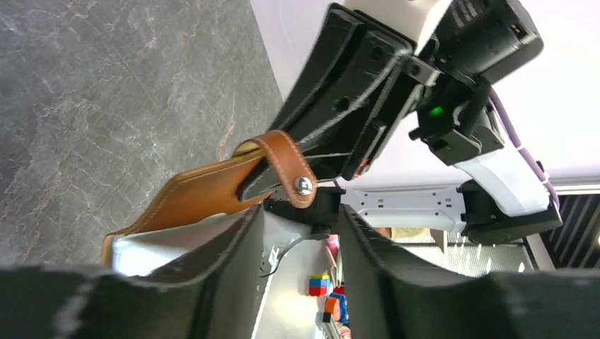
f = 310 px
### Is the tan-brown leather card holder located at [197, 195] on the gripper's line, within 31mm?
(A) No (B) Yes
(A)

